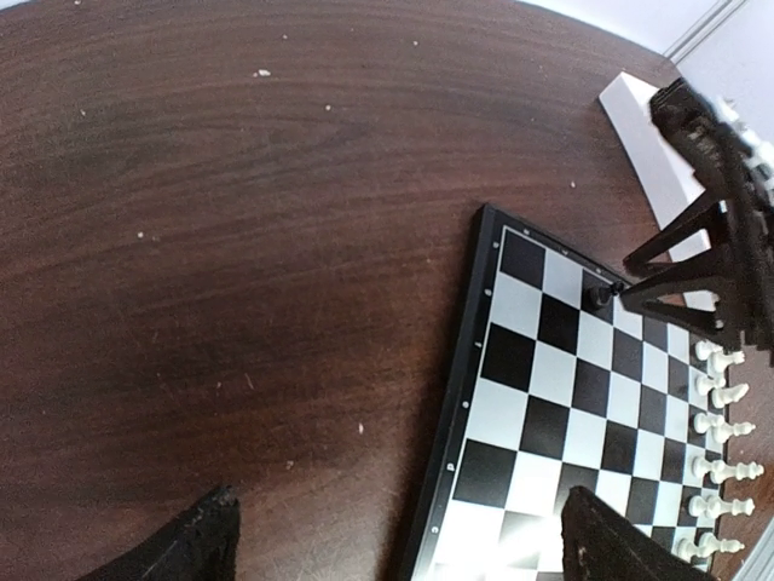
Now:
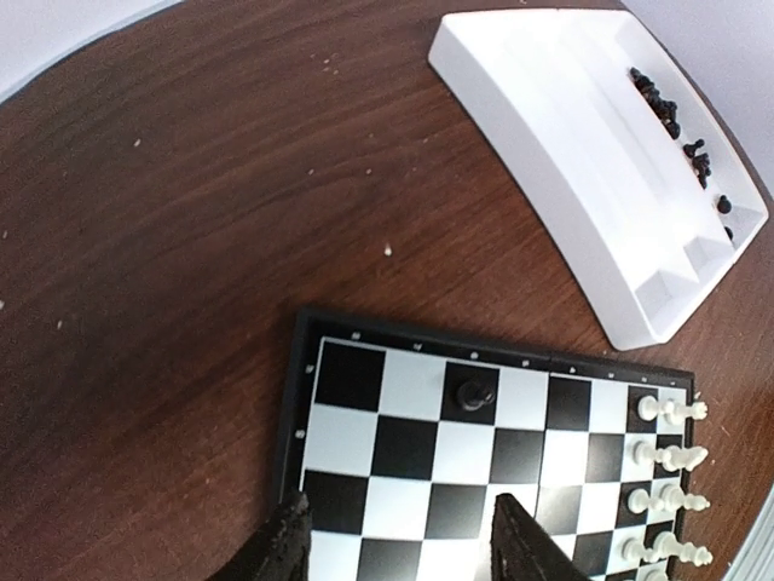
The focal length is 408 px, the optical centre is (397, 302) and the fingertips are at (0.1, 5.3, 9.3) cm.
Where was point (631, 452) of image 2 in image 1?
[694, 379]
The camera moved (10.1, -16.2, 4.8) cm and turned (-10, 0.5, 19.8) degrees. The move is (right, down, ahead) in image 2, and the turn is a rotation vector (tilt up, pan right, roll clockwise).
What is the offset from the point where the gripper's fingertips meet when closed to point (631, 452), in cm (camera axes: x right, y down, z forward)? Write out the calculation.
Same point in image 1: (694, 379)
Lens distortion: too large to triangulate
Depth by eye ≈ 22.1 cm
Right of the camera ≈ 15.1 cm
Down from the camera ≈ 9.6 cm
From the fingertips = (right, down, depth) - fingertips = (15.1, 9.6, 22.1) - (0.1, 5.3, 9.3) = (15.0, 4.3, 12.8) cm
Between the fingers? no
